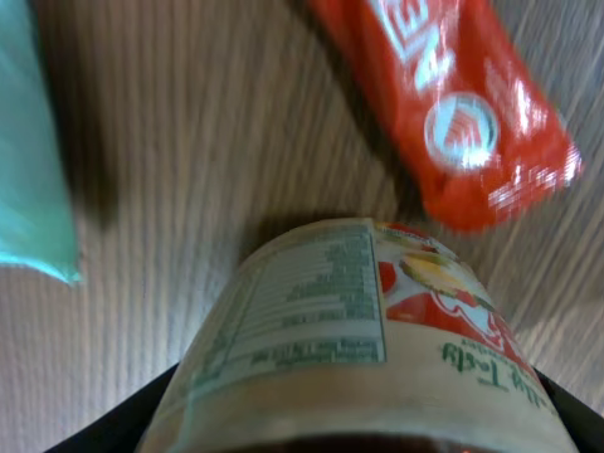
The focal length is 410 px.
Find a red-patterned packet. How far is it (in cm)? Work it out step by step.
Position in the image: (464, 112)
Edge pixels: (382, 124), (514, 50)
Span in the image = sqrt((514 - 382)**2 + (124 - 50)**2) = 151 px
Physical span ~ 2.9 cm
Distance from the camera = focal length * physical span / span in the image = 410 * 2.9 / 151 = 7.9 cm
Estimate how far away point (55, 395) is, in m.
0.122
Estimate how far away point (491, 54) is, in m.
0.077
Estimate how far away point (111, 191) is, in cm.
9.8
